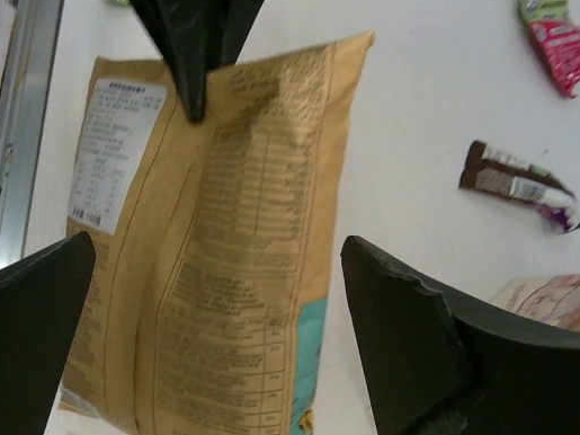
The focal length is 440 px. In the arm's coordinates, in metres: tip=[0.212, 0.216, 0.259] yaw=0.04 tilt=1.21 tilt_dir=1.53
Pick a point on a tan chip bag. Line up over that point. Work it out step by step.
Tan chip bag: pixel (196, 351)
Where the gripper would land: (195, 270)
Offset right in the picture ≈ 0.004 m
Offset up in the picture ≈ -0.035 m
Picture right, in the arm's axes = (cos(yaw), sin(yaw)) = (cos(0.04), sin(0.04)) = (0.999, 0.040)
Picture up, in the arm's axes = (-sin(yaw), cos(yaw)) = (-0.040, 0.999)
Move = offset right · picture right + offset up · picture up = 0.004 · (0.999, 0.040) + (-0.035) · (-0.040, 0.999) = (0.005, -0.035) m
Goal = tip + move = (0.212, 0.216) + (0.005, -0.035) = (0.217, 0.181) m
Distance to move = √(0.005² + (-0.035)²) = 0.035 m
Lined up to begin with (within 0.02 m)? 0.035 ≥ 0.02, so no
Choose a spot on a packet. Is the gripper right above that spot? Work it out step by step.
Packet: pixel (494, 172)
Where the gripper would land: (195, 270)
Offset right in the picture ≈ 0.322 m
Offset up in the picture ≈ 0.134 m
Picture right, in the arm's axes = (cos(yaw), sin(yaw)) = (cos(0.04), sin(0.04)) = (0.999, 0.040)
Picture up, in the arm's axes = (-sin(yaw), cos(yaw)) = (-0.040, 0.999)
Move = offset right · picture right + offset up · picture up = 0.322 · (0.999, 0.040) + 0.134 · (-0.040, 0.999) = (0.316, 0.147) m
Goal = tip + move = (0.212, 0.216) + (0.316, 0.147) = (0.528, 0.363) m
Distance to move = √(0.316² + 0.147²) = 0.349 m
Lined up (within 0.02 m)? 0.349 ≥ 0.02, so no
